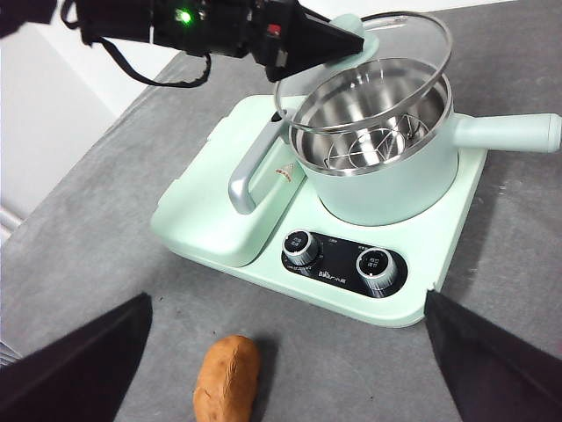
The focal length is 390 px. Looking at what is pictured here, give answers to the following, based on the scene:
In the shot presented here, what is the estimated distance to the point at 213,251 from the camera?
1.419 feet

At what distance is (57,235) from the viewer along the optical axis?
0.740 metres

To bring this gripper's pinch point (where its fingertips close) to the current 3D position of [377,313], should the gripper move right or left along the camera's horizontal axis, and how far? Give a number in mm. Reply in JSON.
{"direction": "right", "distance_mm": 76}

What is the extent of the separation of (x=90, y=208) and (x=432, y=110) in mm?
644

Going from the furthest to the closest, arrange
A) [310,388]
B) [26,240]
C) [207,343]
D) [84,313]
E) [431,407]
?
[26,240]
[84,313]
[207,343]
[310,388]
[431,407]

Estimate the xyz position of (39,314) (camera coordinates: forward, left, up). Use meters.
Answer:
(0.619, 0.386, -0.163)

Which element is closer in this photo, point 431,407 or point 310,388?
point 431,407

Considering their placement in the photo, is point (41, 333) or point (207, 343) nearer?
point (207, 343)

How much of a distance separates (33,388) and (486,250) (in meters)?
0.405

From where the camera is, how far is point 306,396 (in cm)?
38.0

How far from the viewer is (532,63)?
0.527m

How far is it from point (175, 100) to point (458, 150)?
67.2 centimetres

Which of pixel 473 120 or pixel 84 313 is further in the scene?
pixel 84 313

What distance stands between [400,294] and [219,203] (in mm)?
232

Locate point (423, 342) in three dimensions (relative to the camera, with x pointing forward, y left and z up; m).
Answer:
(0.367, -0.125, -0.122)

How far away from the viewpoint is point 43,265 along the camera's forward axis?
0.699 meters

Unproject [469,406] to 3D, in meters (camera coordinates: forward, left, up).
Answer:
(0.098, -0.045, -0.048)

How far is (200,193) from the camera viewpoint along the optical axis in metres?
0.496

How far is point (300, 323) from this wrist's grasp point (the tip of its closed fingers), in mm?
320

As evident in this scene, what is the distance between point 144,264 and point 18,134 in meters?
1.210

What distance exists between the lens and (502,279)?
37.3 cm

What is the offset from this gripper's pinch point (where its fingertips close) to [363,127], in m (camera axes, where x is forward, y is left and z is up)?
(0.229, -0.067, 0.102)

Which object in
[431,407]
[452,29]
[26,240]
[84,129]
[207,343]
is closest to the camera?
[431,407]

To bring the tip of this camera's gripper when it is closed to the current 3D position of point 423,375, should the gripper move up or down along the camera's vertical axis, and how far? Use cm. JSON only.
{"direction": "down", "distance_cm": 11.7}

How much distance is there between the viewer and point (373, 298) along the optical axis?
0.353 metres

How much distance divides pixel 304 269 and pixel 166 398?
0.215 m

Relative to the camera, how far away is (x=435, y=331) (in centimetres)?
11.4
